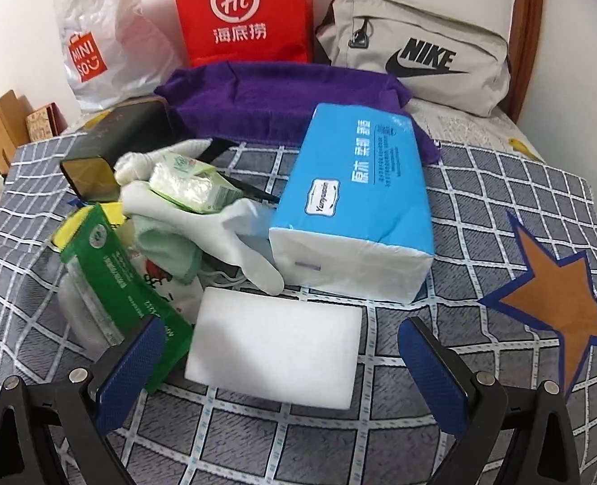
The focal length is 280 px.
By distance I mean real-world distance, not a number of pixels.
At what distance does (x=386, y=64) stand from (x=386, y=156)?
0.974 ft

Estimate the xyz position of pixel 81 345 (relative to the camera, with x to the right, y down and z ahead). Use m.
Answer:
(-0.153, 0.075, 0.142)

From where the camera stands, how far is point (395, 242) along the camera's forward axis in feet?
0.429

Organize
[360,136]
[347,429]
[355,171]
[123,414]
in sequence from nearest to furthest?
[123,414], [347,429], [355,171], [360,136]

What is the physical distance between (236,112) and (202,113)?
4.2cm

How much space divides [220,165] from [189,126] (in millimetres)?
79

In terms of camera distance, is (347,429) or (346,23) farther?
(346,23)

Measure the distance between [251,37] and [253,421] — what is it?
51.0 centimetres

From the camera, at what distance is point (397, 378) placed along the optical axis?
0.136m

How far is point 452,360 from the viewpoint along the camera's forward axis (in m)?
0.074

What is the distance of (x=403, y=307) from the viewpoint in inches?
6.52

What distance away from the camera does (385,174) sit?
0.515ft

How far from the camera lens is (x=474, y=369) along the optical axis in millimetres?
122

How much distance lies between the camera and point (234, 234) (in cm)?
14.5

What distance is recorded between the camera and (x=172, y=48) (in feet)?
1.284

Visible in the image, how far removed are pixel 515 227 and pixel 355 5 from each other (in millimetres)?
408

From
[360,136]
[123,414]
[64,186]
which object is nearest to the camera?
[123,414]

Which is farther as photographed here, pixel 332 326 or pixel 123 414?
pixel 332 326

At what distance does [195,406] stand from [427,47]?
512mm

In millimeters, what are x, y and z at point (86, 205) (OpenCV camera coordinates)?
(-231, -40, 235)

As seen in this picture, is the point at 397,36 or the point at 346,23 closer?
the point at 397,36

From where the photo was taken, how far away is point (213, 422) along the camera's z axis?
0.124 metres

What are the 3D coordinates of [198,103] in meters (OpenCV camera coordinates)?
(-0.148, -0.210, 0.359)
